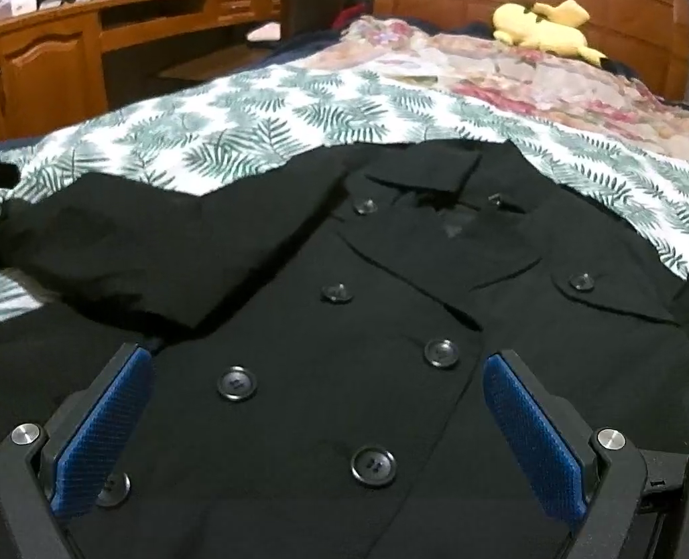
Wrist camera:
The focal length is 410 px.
Can you see whether point x=201, y=523 or point x=570, y=108 is farther from the camera?
Answer:
Point x=570, y=108 lies farther out.
Can you see whether point x=167, y=171 or point x=389, y=79 is farther from the camera?
Answer:
Point x=389, y=79 lies farther out.
Can you see whether point x=608, y=464 or point x=226, y=127 is farther from the camera?
Answer:
Point x=226, y=127 lies farther out.
what is distance of point x=421, y=76 to the camera
Report lengths in meters.
Answer:
I'd say 0.916 m.
Checking: how far is point x=167, y=171 from point x=201, y=523? Report lengths in meters.
Answer:
About 0.390 m apart.
Estimate, in the real 3D scene, the distance from point x=570, y=108 to point x=421, y=76. Report lengths in meters.
Answer:
approx 0.407 m
Let me check the distance from point x=389, y=79 to point x=608, y=464. Report lengths in meters.
Answer:
roughly 0.967 m
